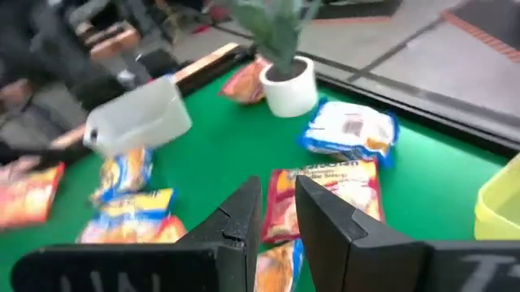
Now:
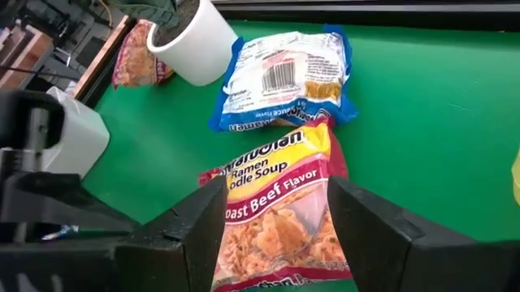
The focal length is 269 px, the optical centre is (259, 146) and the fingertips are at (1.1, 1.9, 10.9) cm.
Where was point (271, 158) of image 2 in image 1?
[336, 170]
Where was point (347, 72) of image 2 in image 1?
[394, 141]
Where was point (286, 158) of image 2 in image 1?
[347, 172]
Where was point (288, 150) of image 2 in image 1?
[348, 168]
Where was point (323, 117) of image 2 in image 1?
[372, 160]
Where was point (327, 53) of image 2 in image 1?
[384, 126]
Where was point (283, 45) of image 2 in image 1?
[358, 112]
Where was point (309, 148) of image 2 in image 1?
[363, 171]
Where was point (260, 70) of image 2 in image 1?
[341, 120]
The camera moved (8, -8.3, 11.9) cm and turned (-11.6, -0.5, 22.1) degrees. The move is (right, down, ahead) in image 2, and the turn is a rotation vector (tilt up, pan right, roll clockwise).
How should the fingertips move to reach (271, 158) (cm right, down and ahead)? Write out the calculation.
Match in image 1: (336, 170)
Lens distortion: small
With the camera's turn undone = (336, 170) rotated by (11.6, 0.5, -22.1) degrees = (332, 85)
Parallax in y = 85 - 158 = -73 px
Pixels from centre = 85 - 146 = -61 px
Depth = (focal length × move down - pixels from centre × move ahead) / parallax = (269 × (-8.3) - (-61) × 11.9) / (-73) = (-2232.7 - (-725.9)) / (-73) = -1506.8 / (-73) = 20.6 cm
Right of the camera = (x - centre x) × depth / focal length = (271 - 259) × 20.6 / 269 = 0.9 cm
Down from the camera = (y - centre y) × depth / focal length = (158 - 146) × 20.6 / 269 = 0.9 cm
From the fingertips = (right, down, depth) - fingertips = (0.9, 0.9, 20.6) - (1.1, 1.9, 10.9) = (-0.2, -1.0, 9.7) cm
If I closed now, would that point be between the fingertips? no
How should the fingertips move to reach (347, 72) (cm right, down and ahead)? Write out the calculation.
Match in image 1: (394, 141)
Lens distortion: small
With the camera's turn undone = (394, 141) rotated by (11.6, 0.5, -22.1) degrees = (380, 33)
Parallax in y = 33 - 72 = -39 px
Pixels from centre = 33 - 146 = -113 px
Depth = (focal length × move down - pixels from centre × move ahead) / parallax = (269 × (-8.3) - (-113) × 11.9) / (-39) = (-2232.7 - (-1344.7)) / (-39) = -888 / (-39) = 22.8 cm
Right of the camera = (x - centre x) × depth / focal length = (347 - 259) × 22.8 / 269 = 7.5 cm
Down from the camera = (y - centre y) × depth / focal length = (72 - 146) × 22.8 / 269 = -6.3 cm
From the fingertips = (right, down, depth) - fingertips = (7.5, -6.3, 22.8) - (1.1, 1.9, 10.9) = (6.4, -8.2, 11.9) cm
If I closed now, would that point be between the fingertips? no
